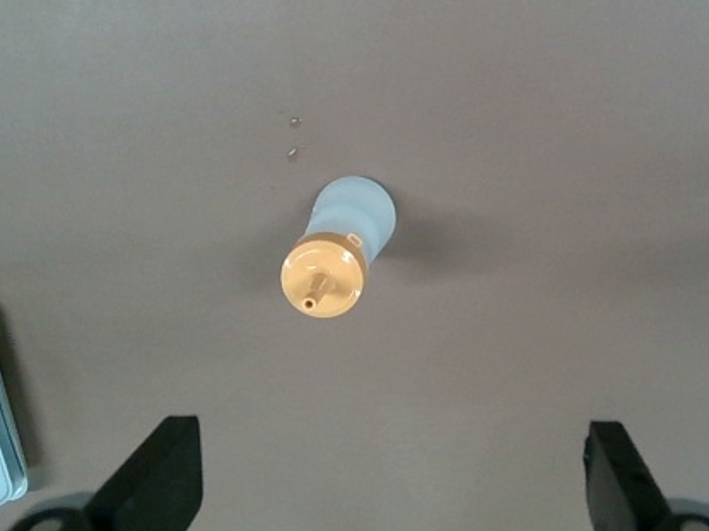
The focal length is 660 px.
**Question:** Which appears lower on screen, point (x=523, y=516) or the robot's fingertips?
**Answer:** In the photo, point (x=523, y=516) appears lower than the robot's fingertips.

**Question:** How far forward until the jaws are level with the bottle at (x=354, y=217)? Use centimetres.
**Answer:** The bottle at (x=354, y=217): 32.0 centimetres.

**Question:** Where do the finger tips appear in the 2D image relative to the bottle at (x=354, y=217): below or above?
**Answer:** The finger tips appear below the bottle at (x=354, y=217) in the 2D image.

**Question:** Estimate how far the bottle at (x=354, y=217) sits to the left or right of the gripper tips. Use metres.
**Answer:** Should be 0.051 metres left.

